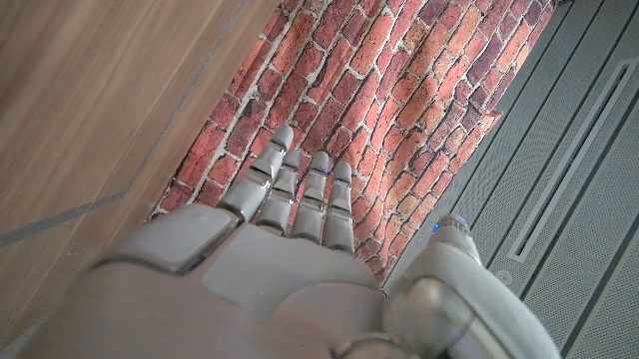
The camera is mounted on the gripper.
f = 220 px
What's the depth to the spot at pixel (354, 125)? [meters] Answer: Approximately 0.731 m
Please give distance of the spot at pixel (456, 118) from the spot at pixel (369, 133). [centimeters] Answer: Approximately 32.9 cm
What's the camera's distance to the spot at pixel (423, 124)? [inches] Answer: Approximately 31.6 in
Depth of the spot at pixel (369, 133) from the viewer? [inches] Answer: Approximately 30.4 in
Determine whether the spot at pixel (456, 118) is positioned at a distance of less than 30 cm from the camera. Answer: No
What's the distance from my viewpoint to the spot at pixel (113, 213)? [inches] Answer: Approximately 15.4 in
